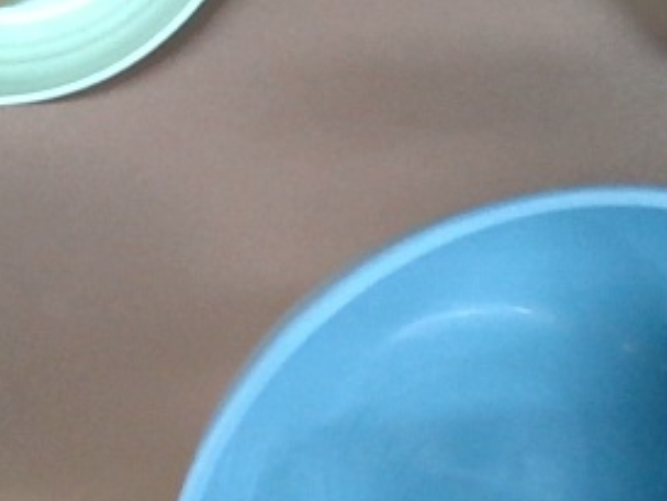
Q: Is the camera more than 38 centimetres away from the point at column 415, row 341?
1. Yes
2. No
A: 2
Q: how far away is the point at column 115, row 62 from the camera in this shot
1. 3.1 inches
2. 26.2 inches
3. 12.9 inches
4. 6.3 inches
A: 3
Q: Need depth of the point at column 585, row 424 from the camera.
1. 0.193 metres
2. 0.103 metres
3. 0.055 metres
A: 1
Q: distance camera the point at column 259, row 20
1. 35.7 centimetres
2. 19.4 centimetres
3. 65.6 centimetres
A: 1
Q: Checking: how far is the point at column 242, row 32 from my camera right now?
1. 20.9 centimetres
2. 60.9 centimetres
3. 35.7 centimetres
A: 3
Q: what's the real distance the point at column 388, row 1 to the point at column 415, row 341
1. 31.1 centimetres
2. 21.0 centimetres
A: 2
